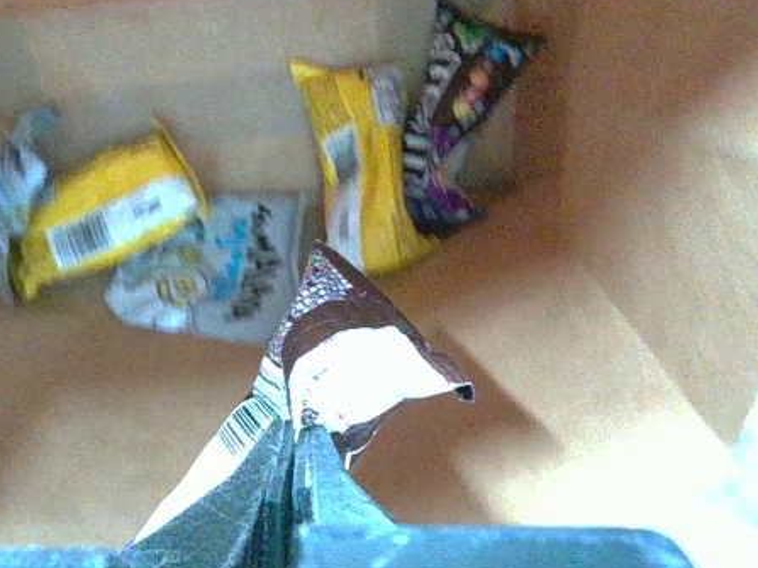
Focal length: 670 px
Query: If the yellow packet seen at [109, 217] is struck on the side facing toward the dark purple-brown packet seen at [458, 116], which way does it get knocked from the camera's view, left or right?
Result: left
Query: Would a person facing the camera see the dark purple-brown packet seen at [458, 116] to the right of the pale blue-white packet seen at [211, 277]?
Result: no
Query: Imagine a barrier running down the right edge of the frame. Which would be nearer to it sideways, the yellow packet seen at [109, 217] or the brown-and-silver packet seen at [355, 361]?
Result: the brown-and-silver packet
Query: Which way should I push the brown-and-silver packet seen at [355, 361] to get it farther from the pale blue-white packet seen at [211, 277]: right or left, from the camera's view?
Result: right
